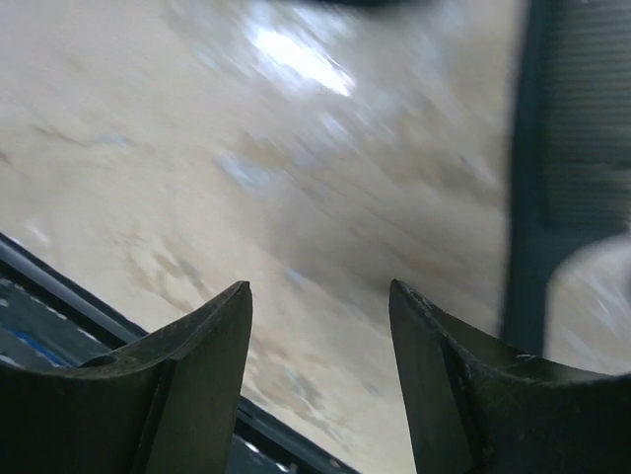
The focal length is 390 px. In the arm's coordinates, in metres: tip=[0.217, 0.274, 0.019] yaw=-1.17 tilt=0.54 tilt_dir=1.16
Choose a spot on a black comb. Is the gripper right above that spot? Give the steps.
Black comb: pixel (570, 160)
Going straight down, the gripper lands at: (331, 273)
Gap right in the image ≈ 0.072 m
Gap up in the image ≈ 0.056 m
Image right, in the arm's axes = (cos(yaw), sin(yaw)) = (cos(-1.17), sin(-1.17)) = (0.390, -0.921)
Image up, in the arm's axes = (-sin(yaw), cos(yaw)) = (0.921, 0.390)
Move = gap right * image right + gap up * image up = 0.072 * (0.390, -0.921) + 0.056 * (0.921, 0.390) = (0.080, -0.044) m
Target = tip + move = (0.217, 0.274) + (0.080, -0.044) = (0.297, 0.230) m
Length of the move = sqrt(0.080^2 + (-0.044)^2) = 0.091 m
Lined up (within 0.02 m)? 0.091 >= 0.02, so no
